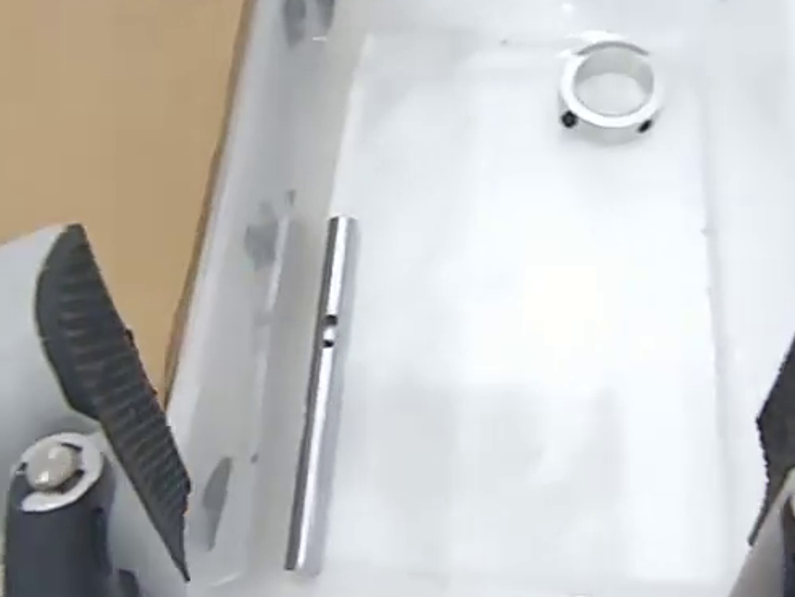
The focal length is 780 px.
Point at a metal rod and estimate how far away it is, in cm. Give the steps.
Location: (334, 296)
Endpoints: (301, 573), (347, 216)
Apparent span = √((347 - 301)² + (573 - 216)²) = 360 px
Real span ≈ 15.1 cm
Depth = focal length × real span / apparent span = 780 × 15.1 / 360 = 32.7 cm
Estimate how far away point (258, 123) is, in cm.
28.7
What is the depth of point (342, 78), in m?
0.389
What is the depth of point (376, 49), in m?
0.400
